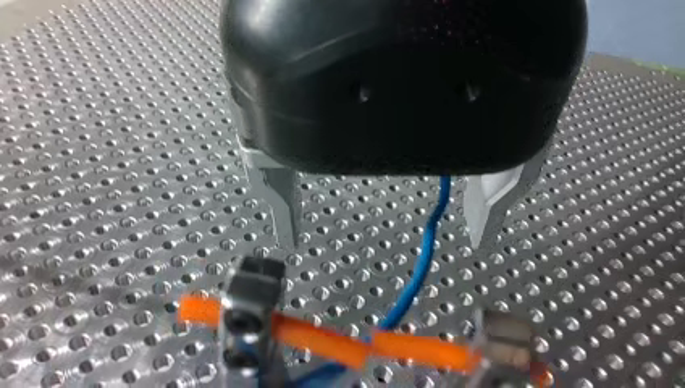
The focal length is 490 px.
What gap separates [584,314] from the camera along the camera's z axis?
288 millimetres

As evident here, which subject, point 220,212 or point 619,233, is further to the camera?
point 619,233

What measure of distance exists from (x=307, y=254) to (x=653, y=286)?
0.218m

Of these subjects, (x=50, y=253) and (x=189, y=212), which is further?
(x=189, y=212)

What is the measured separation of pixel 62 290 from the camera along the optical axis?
9.76 inches

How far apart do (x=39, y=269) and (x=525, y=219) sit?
0.299m

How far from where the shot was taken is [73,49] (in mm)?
445

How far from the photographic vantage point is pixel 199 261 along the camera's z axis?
275 mm

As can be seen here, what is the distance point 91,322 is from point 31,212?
0.093 meters

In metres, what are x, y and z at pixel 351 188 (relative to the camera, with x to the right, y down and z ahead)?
(0.002, -0.015, 0.348)

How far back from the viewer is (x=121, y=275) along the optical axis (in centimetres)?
26.1

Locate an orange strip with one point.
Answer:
(323, 333)

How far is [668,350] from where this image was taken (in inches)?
10.77

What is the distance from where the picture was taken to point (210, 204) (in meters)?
0.312

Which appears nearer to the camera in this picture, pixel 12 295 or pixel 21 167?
pixel 12 295

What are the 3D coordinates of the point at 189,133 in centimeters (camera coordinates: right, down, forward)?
(-11.9, -5.7, 36.9)

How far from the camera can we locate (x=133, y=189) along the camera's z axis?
31.5 centimetres

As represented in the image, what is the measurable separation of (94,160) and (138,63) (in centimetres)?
14.6
